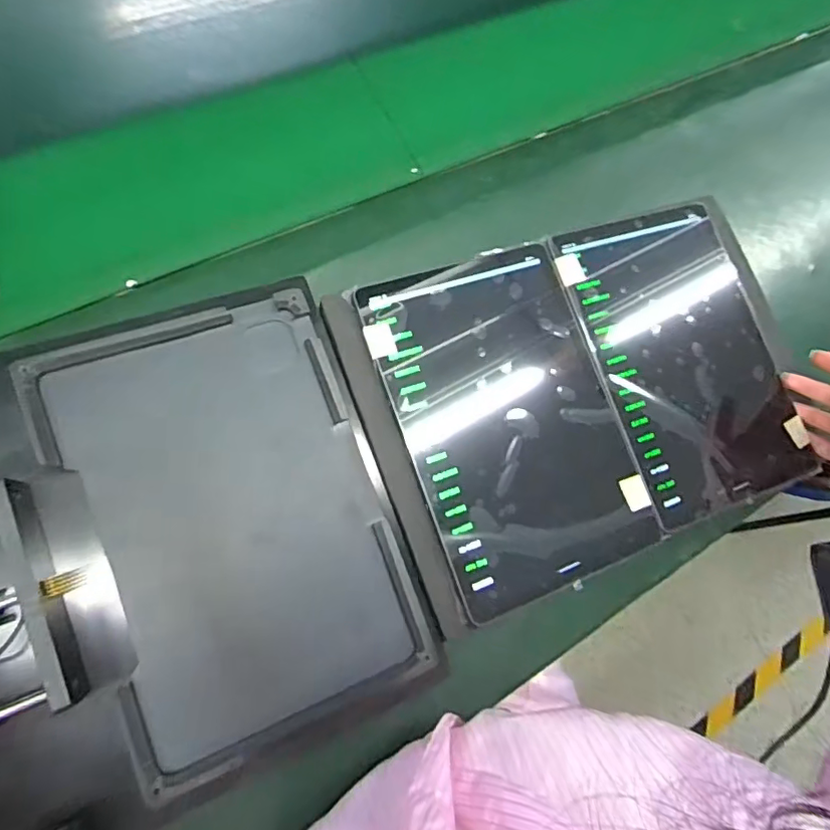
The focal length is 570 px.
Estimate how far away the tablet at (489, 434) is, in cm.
42.4
